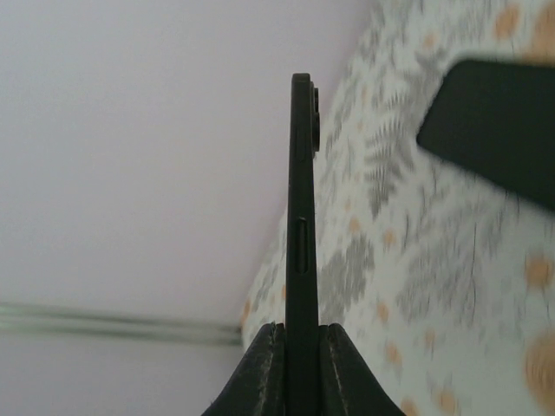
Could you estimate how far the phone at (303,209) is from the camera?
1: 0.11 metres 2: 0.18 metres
1

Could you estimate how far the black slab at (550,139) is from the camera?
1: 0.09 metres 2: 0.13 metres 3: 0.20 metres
3

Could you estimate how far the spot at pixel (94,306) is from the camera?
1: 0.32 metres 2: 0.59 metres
2

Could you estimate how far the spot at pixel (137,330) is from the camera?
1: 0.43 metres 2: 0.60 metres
2

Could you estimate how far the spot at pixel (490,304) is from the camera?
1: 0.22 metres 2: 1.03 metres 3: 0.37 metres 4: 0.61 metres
1

